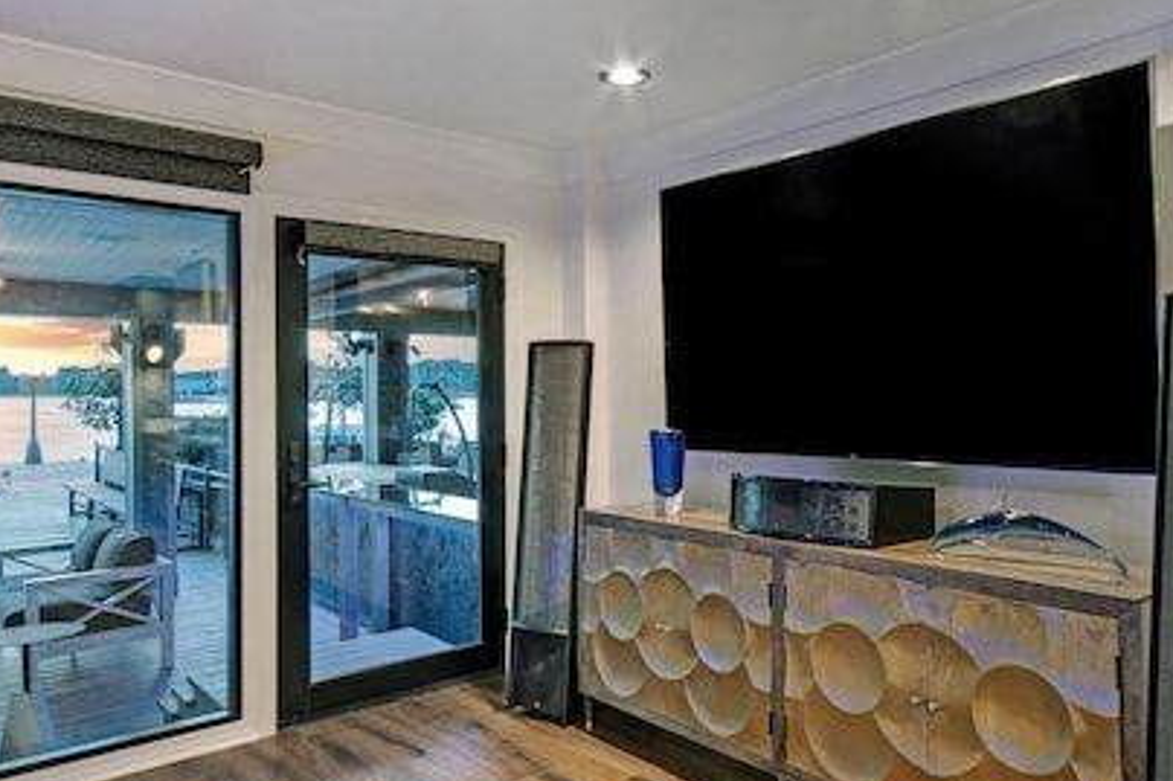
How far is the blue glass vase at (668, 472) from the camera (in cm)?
337.3
